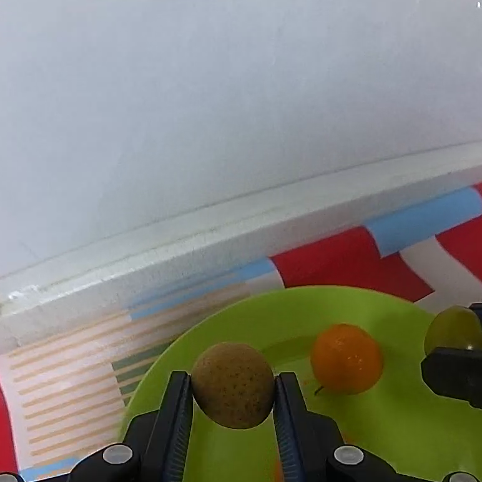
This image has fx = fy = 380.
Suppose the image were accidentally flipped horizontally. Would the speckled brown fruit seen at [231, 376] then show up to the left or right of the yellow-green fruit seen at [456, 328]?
right
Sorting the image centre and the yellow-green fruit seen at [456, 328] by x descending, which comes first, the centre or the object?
the object
